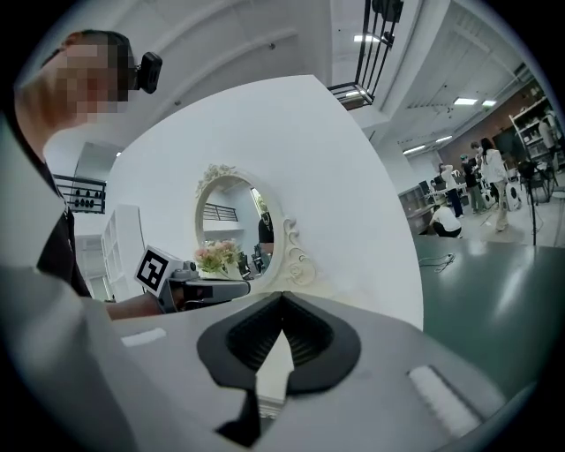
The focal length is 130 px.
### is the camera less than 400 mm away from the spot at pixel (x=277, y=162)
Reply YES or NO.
NO.

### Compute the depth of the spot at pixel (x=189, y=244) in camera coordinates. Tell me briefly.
The spot at pixel (x=189, y=244) sits 714 mm from the camera.

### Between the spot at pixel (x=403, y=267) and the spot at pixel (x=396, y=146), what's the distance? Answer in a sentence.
The actual distance between the spot at pixel (x=403, y=267) and the spot at pixel (x=396, y=146) is close to 4334 mm.

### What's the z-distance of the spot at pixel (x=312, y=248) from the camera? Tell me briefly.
The spot at pixel (x=312, y=248) sits 576 mm from the camera.

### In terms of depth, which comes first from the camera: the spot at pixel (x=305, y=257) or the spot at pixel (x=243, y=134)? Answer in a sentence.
Looking at the spot at pixel (x=305, y=257) and the spot at pixel (x=243, y=134), what sits nearer the lens is the spot at pixel (x=305, y=257).

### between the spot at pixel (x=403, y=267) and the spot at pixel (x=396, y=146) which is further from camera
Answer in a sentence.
When the spot at pixel (x=403, y=267) and the spot at pixel (x=396, y=146) are compared by camera distance, the farther is the spot at pixel (x=396, y=146).

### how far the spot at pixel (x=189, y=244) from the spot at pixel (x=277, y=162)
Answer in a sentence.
The spot at pixel (x=189, y=244) and the spot at pixel (x=277, y=162) sit about 700 mm from each other.

